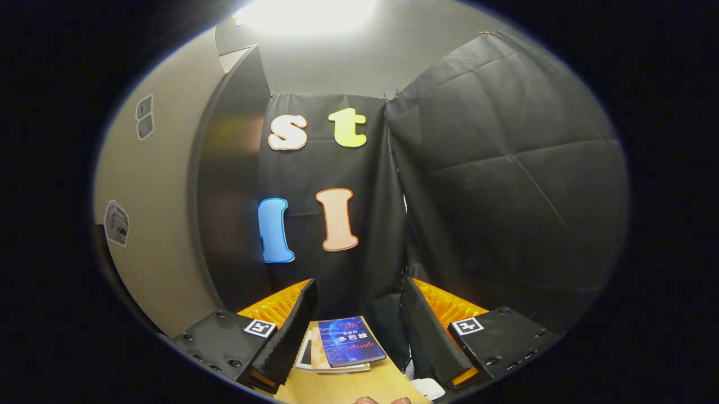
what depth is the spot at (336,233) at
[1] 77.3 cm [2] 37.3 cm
1

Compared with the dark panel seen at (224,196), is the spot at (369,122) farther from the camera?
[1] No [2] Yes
2

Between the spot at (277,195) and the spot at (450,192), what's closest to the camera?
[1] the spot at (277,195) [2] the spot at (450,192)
2

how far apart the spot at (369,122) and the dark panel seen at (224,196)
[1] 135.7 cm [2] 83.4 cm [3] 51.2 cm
2

